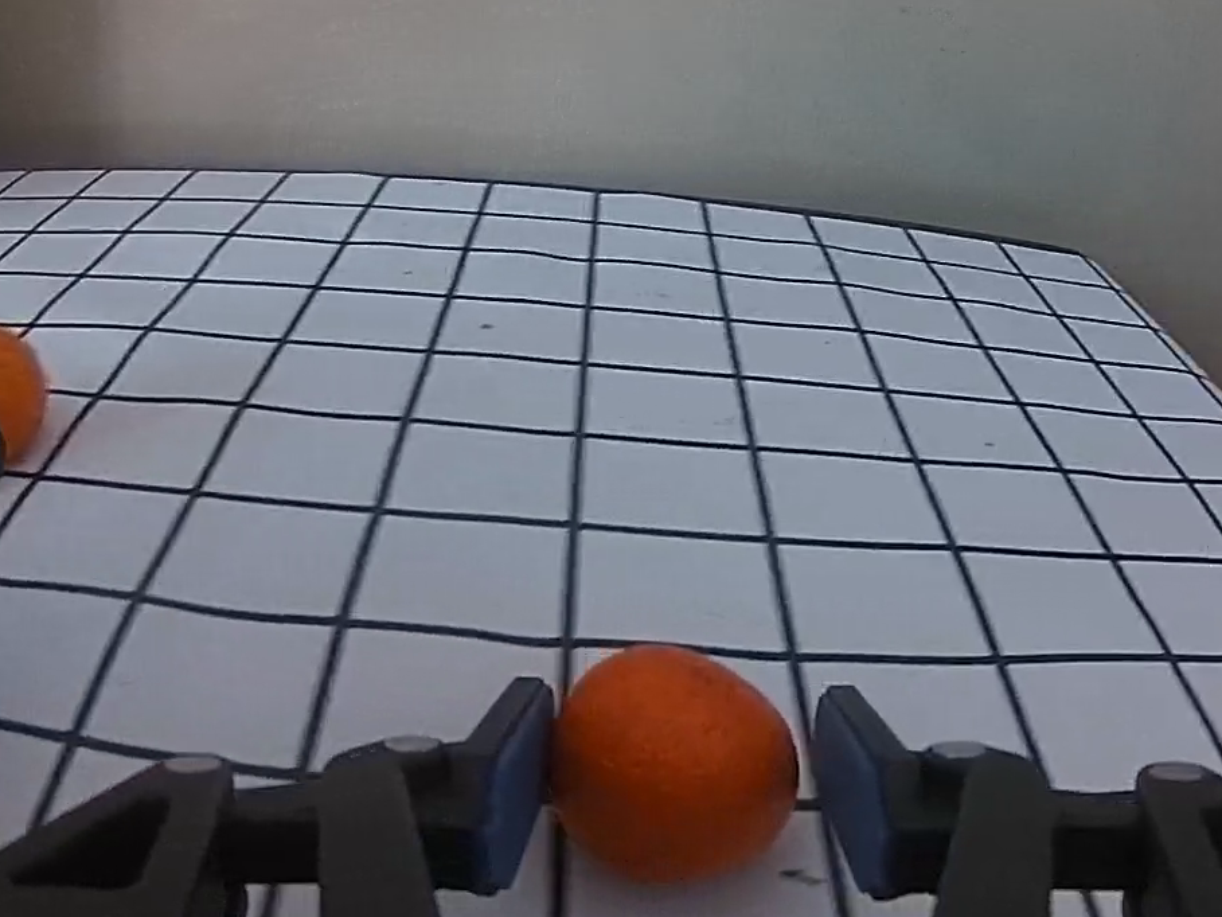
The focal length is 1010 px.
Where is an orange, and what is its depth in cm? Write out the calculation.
Pixel: (672, 767)
Edge pixels: (674, 647), (674, 881)
Size in pixels = 881 - 647 = 234 px
True size ≈ 3.2 cm
Distance = focal length * true size / size in pixels = 1010 * 3.2 / 234 = 13.8 cm
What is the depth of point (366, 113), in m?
0.459
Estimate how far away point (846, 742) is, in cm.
11.7
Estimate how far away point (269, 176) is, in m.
0.428
